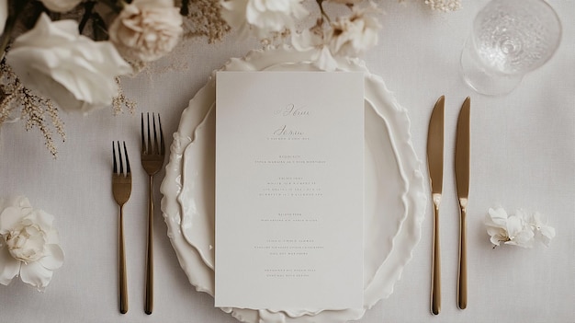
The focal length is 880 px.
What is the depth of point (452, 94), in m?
0.944
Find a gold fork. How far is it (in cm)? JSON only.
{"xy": [151, 168], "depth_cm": 93.8}
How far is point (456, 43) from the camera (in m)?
0.941
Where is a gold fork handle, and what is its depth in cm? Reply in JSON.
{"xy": [150, 253], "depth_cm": 93.9}
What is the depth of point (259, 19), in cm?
72.6
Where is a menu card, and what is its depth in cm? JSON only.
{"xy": [289, 190], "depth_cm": 92.3}
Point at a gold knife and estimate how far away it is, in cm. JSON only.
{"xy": [436, 193], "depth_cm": 93.6}
